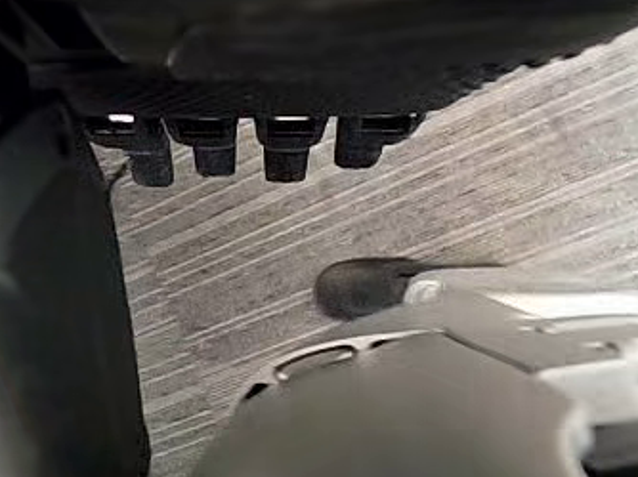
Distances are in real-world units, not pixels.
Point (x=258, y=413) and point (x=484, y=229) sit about 0.59 metres from each other.
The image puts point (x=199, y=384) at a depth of 0.67 metres.
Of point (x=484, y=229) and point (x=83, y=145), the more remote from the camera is point (x=484, y=229).
